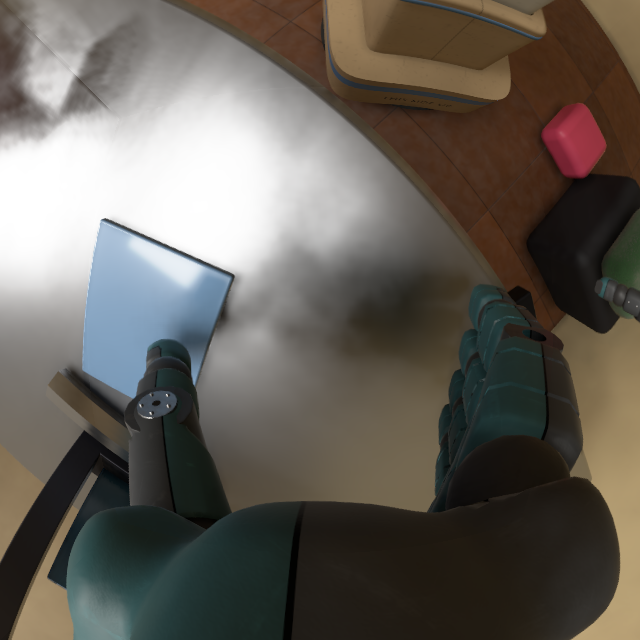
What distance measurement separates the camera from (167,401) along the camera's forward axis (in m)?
0.11

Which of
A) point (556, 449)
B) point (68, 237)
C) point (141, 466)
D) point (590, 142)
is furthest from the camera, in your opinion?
point (590, 142)

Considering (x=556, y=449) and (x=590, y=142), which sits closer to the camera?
(x=556, y=449)

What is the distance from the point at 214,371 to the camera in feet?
0.70

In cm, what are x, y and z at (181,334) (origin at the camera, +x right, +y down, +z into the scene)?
(-9.8, 1.0, 19.4)

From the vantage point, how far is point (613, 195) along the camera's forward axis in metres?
0.55

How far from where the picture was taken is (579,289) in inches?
27.11

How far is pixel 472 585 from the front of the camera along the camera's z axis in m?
0.02

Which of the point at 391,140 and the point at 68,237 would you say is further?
the point at 391,140

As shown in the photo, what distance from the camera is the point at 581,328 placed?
90.1cm

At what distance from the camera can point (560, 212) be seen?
0.75 metres

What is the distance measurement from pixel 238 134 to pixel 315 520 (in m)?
0.19

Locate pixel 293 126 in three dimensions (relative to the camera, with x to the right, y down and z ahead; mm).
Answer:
(-16, -116, 151)

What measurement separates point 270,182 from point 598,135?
4.146 ft

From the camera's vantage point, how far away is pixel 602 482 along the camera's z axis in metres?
0.51

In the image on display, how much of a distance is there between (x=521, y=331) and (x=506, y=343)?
0.02 m

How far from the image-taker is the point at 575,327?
36.67 inches

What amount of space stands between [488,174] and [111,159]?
102.7 cm

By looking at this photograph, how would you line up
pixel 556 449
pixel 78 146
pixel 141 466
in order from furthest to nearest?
pixel 78 146
pixel 141 466
pixel 556 449

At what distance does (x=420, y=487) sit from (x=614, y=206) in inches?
39.21

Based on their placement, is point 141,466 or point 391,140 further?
point 391,140

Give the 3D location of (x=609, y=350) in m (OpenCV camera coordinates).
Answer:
(1.088, 0.115, 0.735)

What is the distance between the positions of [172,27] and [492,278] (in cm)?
29.5
